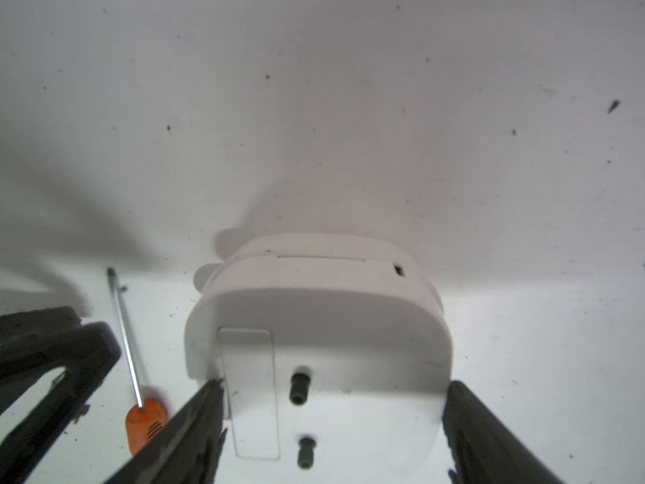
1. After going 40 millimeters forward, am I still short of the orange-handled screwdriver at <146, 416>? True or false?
False
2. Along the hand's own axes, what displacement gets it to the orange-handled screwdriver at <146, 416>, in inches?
Left: 3.8 inches, down: 2.1 inches and forward: 1.0 inches
